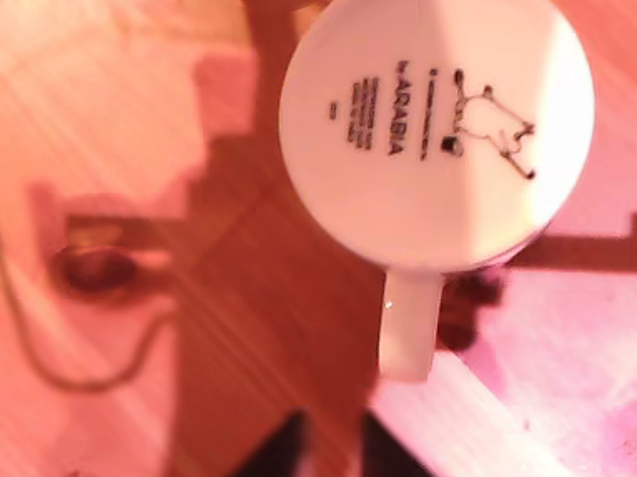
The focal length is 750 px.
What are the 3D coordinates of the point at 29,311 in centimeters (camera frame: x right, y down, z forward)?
(-10.6, 2.7, 27.7)

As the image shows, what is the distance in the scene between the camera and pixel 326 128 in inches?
6.91

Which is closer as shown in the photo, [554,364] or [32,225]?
[554,364]

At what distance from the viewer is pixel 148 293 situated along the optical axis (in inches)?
10.58

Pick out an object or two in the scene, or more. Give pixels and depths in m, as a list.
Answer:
- coffee cup (439, 110): 0.171 m

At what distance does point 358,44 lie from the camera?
17.5 centimetres

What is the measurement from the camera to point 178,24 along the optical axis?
0.27m

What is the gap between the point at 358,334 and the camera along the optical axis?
0.839ft

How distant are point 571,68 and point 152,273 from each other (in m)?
0.16

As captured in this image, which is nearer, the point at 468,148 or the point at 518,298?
the point at 468,148

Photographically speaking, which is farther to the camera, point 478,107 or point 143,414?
point 143,414

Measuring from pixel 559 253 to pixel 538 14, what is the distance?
3.97 inches

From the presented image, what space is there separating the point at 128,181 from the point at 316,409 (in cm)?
10.4

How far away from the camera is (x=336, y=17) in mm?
175

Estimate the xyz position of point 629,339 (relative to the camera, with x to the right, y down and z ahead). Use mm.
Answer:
(100, 33, 244)

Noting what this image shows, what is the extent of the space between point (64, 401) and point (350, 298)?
11.3 centimetres

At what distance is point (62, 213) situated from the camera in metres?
0.27

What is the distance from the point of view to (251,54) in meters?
0.26
